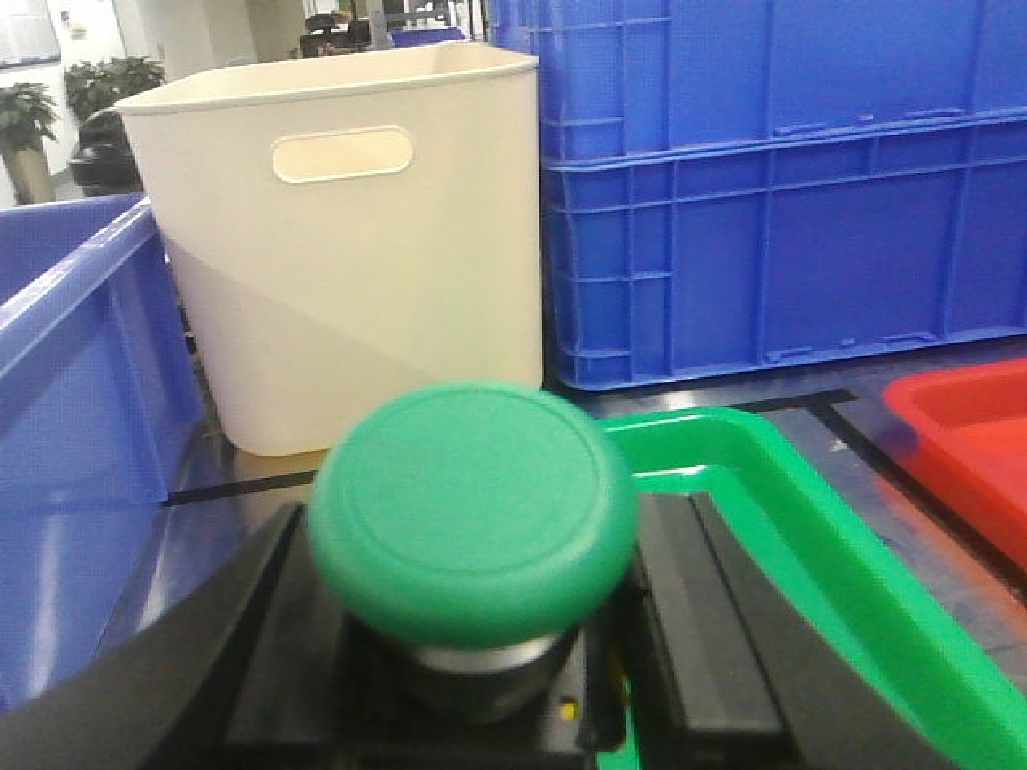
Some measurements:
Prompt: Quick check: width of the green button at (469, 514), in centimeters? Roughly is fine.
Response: 4 cm

